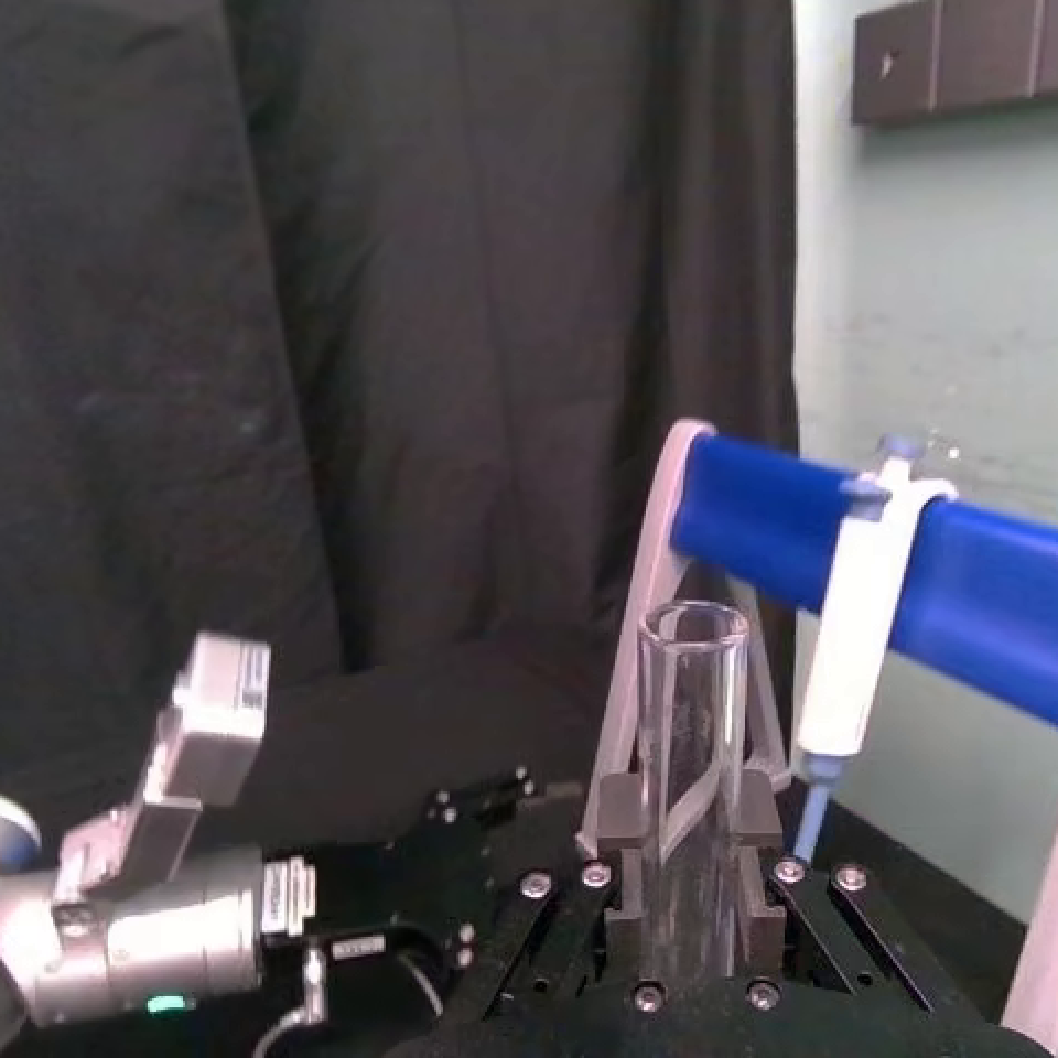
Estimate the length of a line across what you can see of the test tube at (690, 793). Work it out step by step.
Actual size ≈ 1.5 cm
Edge pixels: (643, 792), (738, 794)
Apparent size = √((738 − 643)² + (794 − 792)²) = 95 px
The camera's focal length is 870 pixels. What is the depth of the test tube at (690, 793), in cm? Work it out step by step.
Depth = focal length × actual size / apparent size = 870 × 1.5 / 95 = 13.7 cm
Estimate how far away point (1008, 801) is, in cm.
87.7
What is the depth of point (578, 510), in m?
0.858
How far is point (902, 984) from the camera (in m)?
0.115
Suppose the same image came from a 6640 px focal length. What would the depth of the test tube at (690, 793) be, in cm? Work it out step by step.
Depth = focal length × actual size / apparent size = 6640 × 1.5 / 95 = 104.8 cm
